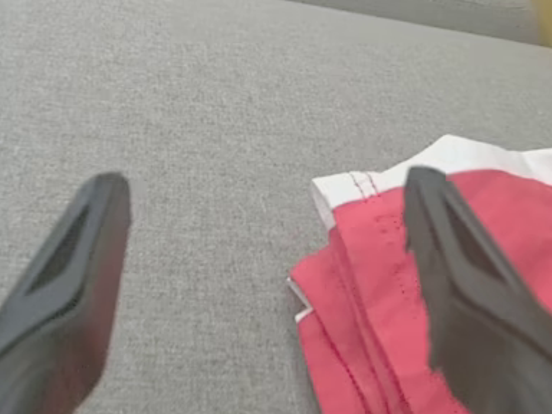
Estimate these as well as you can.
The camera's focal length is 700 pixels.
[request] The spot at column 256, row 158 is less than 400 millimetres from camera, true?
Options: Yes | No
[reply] Yes
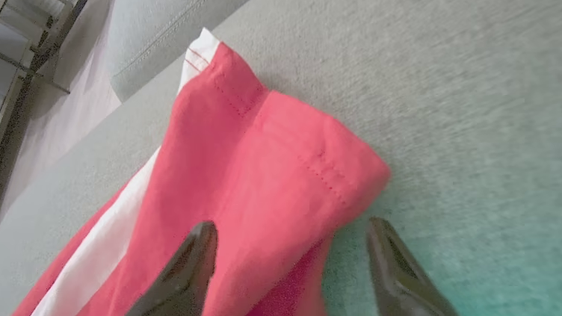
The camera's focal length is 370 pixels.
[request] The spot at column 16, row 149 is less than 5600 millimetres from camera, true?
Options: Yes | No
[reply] Yes
